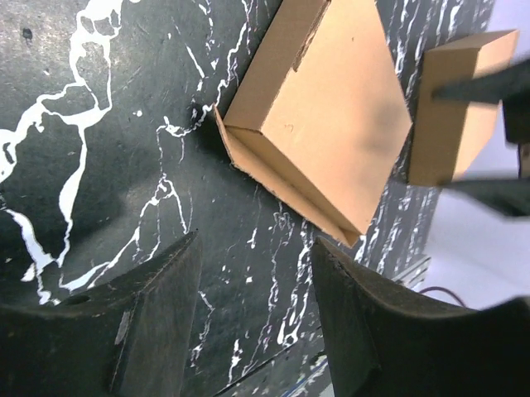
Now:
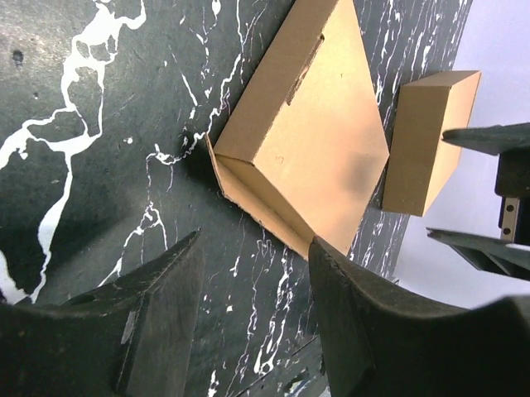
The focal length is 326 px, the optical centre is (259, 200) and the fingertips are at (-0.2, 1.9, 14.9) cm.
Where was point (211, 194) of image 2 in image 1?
[224, 166]
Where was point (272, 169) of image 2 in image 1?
[281, 138]
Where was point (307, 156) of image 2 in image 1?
[319, 124]
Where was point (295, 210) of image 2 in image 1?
[310, 181]
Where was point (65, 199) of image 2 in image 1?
[82, 170]
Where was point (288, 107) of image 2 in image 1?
[295, 74]
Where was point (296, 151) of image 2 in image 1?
[306, 119]
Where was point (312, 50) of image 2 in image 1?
[319, 14]
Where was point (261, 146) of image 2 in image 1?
[268, 114]
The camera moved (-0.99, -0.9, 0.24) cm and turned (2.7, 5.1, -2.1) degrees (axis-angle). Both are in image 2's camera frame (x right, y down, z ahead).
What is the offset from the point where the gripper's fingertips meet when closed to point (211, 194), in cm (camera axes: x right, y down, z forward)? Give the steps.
In image 1: (224, 166)
Lens distortion: small
With the camera's turn undone = (224, 166) rotated by (-2.7, -5.1, 2.1) degrees = (195, 179)
Shift in x = 195 - 211 = -16 px
Pixels from centre = 195 - 259 = -64 px
Depth = (focal length · move right - pixels from centre · move ahead) / shift = (326 · (-0.99) - (-64) · 0.24) / (-16) = (-322.74 - (-15.36)) / (-16) = -307.38 / (-16) = 19.2 cm
Right of the camera = (x - centre x) · depth / focal length = (211 - 259) · 19.2 / 326 = -2.8 cm
Down from the camera = (y - centre y) · depth / focal length = (194 - 200) · 19.2 / 326 = -0.4 cm
From the fingertips = (right, down, depth) - fingertips = (-2.8, -0.4, 19.2) - (-0.2, 1.9, 14.9) = (-2.6, -2.3, 4.3) cm
Would closing now pinch that exact spot? no
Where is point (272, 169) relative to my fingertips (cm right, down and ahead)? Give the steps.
In image 1: (281, 138)
Lens distortion: small
With the camera's turn undone = (281, 138) rotated by (-2.7, -5.1, 2.1) degrees = (254, 154)
Shift in x = 254 - 272 = -18 px
Pixels from centre = 254 - 259 = -5 px
Depth = (focal length · move right - pixels from centre · move ahead) / shift = (326 · (-0.99) - (-5) · 0.24) / (-18) = (-322.74 - (-1.2)) / (-18) = -321.54 / (-18) = 17.9 cm
Right of the camera = (x - centre x) · depth / focal length = (272 - 259) · 17.9 / 326 = 0.7 cm
Down from the camera = (y - centre y) · depth / focal length = (169 - 200) · 17.9 / 326 = -1.7 cm
From the fingertips = (right, down, depth) - fingertips = (0.7, -1.7, 17.9) - (-0.2, 1.9, 14.9) = (0.9, -3.6, 3.0) cm
Would closing now pinch that exact spot? no
